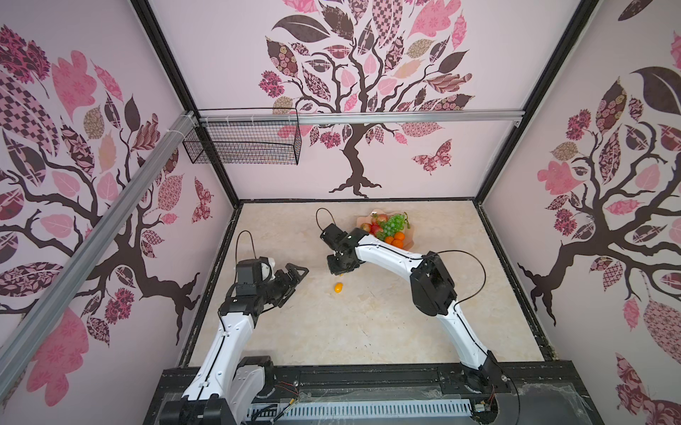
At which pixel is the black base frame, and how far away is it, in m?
(519, 399), 0.693 m
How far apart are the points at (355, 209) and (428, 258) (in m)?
0.648
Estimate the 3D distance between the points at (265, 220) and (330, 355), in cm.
64.3
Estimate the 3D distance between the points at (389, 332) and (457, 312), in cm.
30.9
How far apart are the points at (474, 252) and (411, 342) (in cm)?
46.7
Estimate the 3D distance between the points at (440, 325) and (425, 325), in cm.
25.6
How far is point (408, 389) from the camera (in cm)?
74.5
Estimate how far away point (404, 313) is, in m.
0.892
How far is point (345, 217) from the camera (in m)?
1.171
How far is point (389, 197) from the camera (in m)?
1.275
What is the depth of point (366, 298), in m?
0.926
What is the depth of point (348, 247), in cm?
70.5
